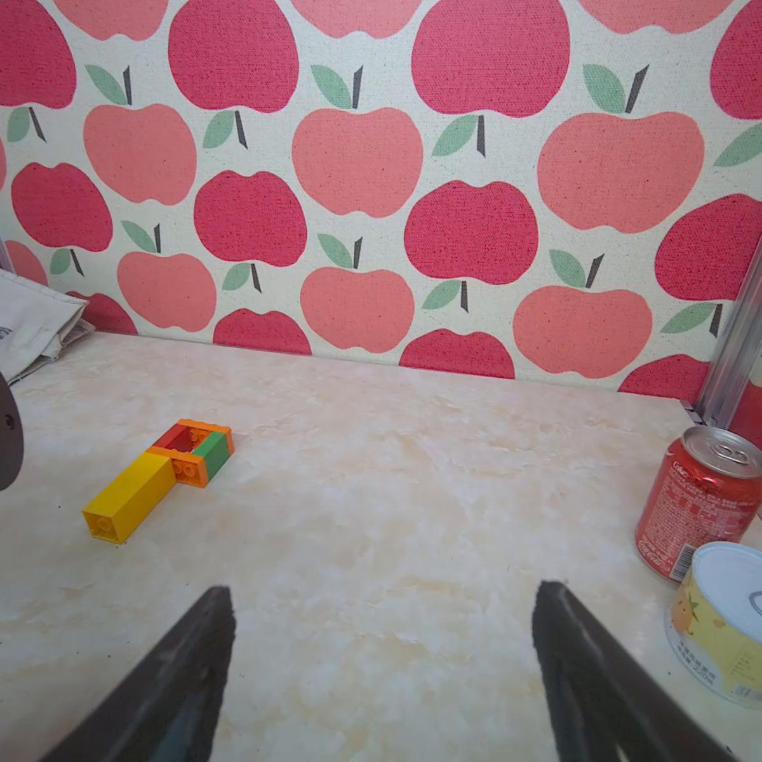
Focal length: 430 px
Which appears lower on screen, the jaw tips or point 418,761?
Point 418,761
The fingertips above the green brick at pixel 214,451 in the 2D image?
No
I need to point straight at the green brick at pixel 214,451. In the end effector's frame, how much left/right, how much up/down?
Left by 181 mm and down by 190 mm
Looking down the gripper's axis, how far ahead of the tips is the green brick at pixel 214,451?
308 mm
